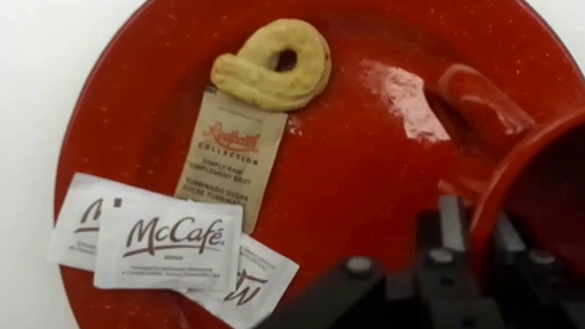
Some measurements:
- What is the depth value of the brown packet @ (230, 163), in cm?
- It's roughly 27.2 cm from the lens.
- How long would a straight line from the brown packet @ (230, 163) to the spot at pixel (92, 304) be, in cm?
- They're about 9.0 cm apart.
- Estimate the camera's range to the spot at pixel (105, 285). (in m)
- Somewhere near 0.259 m.
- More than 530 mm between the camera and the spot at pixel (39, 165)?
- no
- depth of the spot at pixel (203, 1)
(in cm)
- The camera is 25.6 cm from the spot at pixel (203, 1).
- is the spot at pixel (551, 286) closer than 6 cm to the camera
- no
